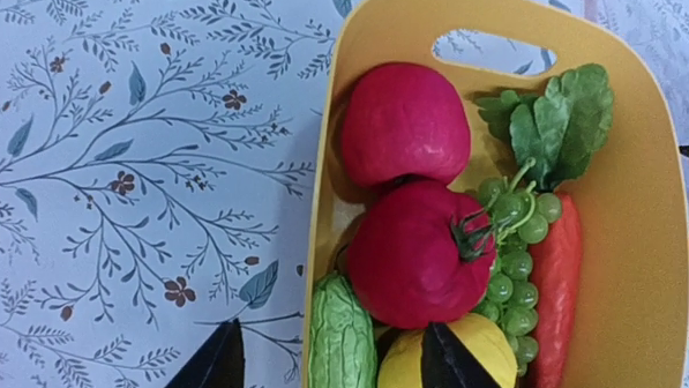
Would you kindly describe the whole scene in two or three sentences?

A yellow bin with a handle slot sits on a pale surface patterned with leafy branches and brown flowers. Inside are two large deep-red round items, a bunch of green grapes, an orange-red carrot with leafy green tops, a wrinkled green item and a yellow item. Two dark gripper tips are visible at the bottom of the view.

From the fingertips, how far forward (along the gripper axis) is the yellow lemon seen at (399,383)? [centimeters] Number only.

3.9

I want to point straight at the green cucumber seen at (342,355). In my camera view, up or down?

down

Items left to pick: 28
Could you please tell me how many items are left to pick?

There are 28 items left to pick.

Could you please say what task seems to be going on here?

The gripper seems to be picking up or placing produce in the yellow bin.

How far forward must the end effector still travel before its fingertips come level with the orange carrot seen at (558,285)? [centimeters] Number only.

9.2

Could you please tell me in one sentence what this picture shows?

It shows a yellow bin of fruit and vegetables, possibly artificial, on a floral-patterned surface, with dark gripper tips at the bottom edge.

